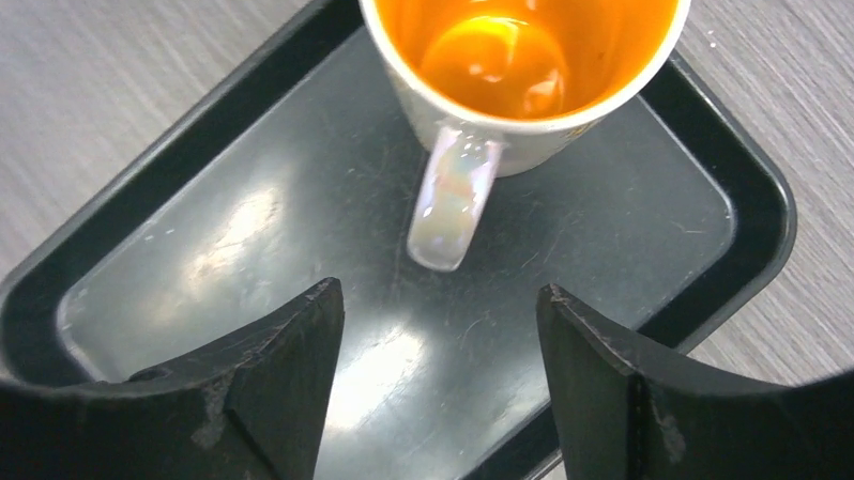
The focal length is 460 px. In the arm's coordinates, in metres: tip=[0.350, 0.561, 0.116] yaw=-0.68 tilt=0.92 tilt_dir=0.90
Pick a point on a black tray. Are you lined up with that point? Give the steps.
Black tray: pixel (259, 205)
Spot straight below the gripper: (442, 281)
Gap right in the picture ≈ -0.096 m
Gap up in the picture ≈ 0.039 m
Picture right, in the arm's axes = (cos(yaw), sin(yaw)) = (cos(-0.68), sin(-0.68)) = (0.778, -0.629)
Picture up, in the arm's axes = (-sin(yaw), cos(yaw)) = (0.629, 0.778)
Move = gap right * picture right + gap up * picture up = -0.096 * (0.778, -0.629) + 0.039 * (0.629, 0.778) = (-0.050, 0.091) m
Goal = tip + move = (0.350, 0.561) + (-0.050, 0.091) = (0.300, 0.652) m
Length of the move = sqrt((-0.050)^2 + 0.091^2) = 0.104 m
Lined up (within 0.02 m)? 0.104 >= 0.02, so no
